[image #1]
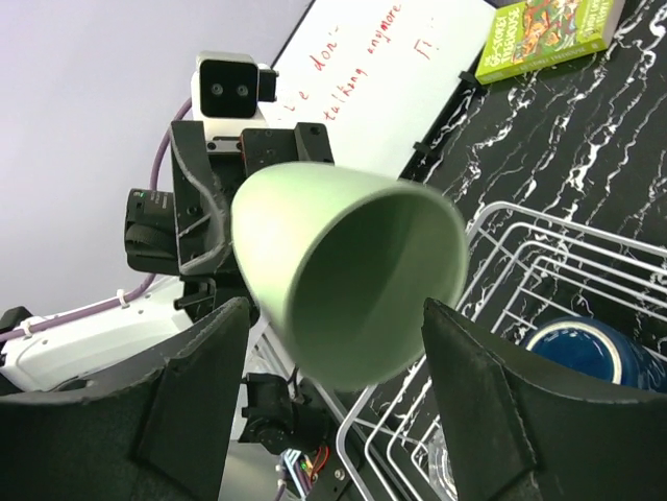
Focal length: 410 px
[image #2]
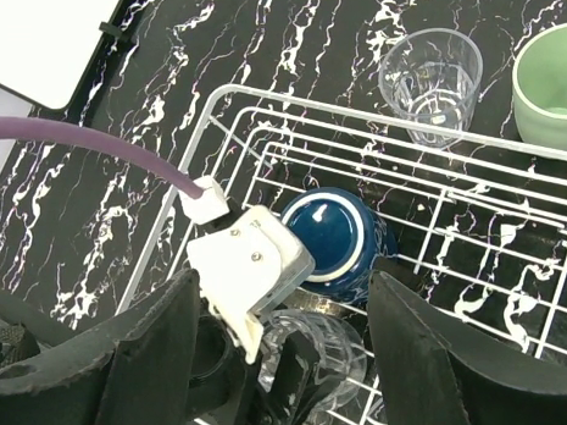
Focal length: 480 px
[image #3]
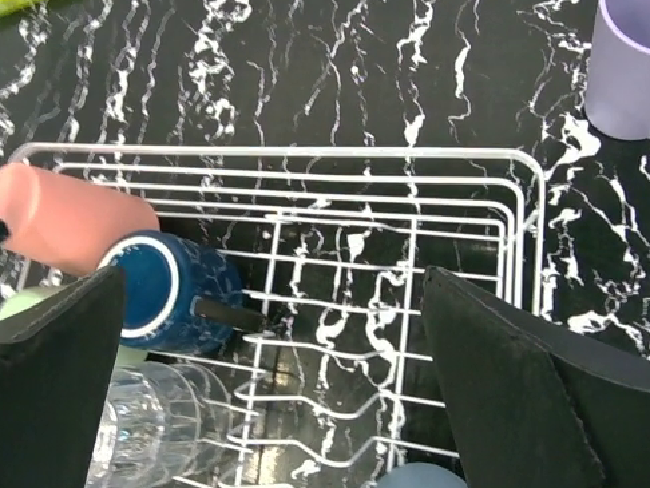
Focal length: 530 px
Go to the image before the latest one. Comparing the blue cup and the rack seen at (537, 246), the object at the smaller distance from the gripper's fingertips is the blue cup.
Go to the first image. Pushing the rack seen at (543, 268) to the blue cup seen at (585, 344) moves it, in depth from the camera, closer
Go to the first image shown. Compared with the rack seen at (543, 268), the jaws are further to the left in the image.
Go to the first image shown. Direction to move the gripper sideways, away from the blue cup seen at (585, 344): left.
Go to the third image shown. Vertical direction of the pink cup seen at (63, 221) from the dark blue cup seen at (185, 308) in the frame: up
